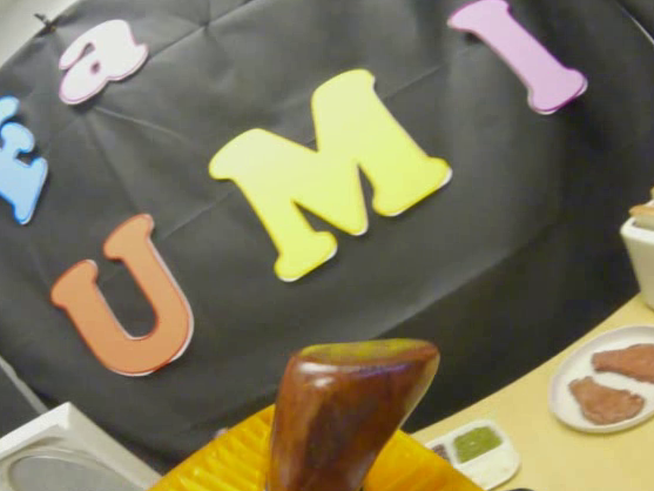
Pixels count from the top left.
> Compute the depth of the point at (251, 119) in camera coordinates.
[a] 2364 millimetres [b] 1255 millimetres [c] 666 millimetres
[c]
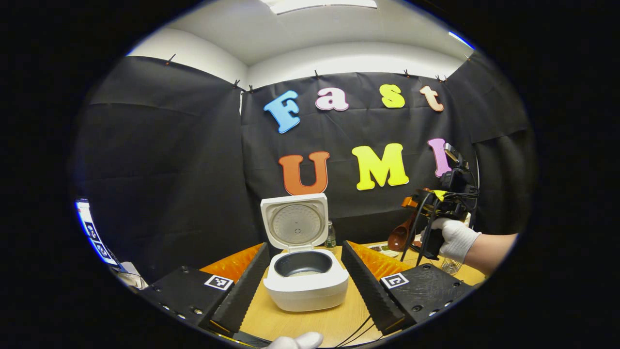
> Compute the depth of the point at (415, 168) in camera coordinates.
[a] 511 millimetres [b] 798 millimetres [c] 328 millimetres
[b]
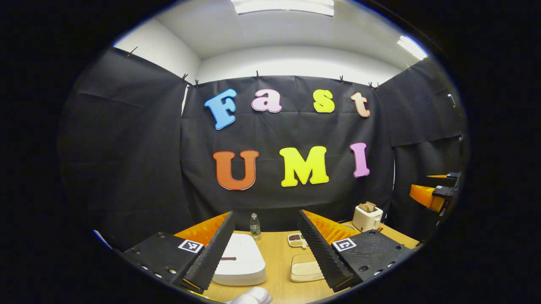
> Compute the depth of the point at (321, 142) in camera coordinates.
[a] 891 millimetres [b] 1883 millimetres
[a]
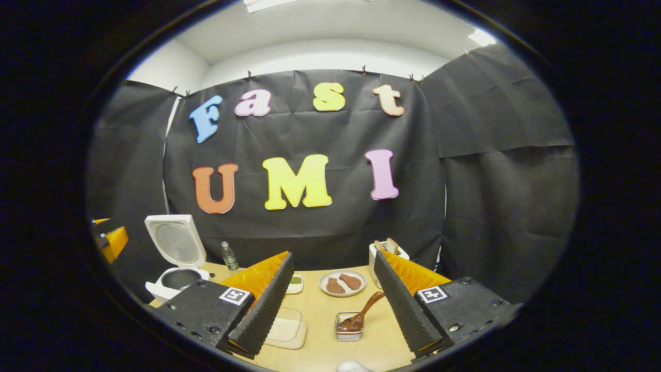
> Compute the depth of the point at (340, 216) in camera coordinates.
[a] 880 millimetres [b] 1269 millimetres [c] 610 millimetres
[a]
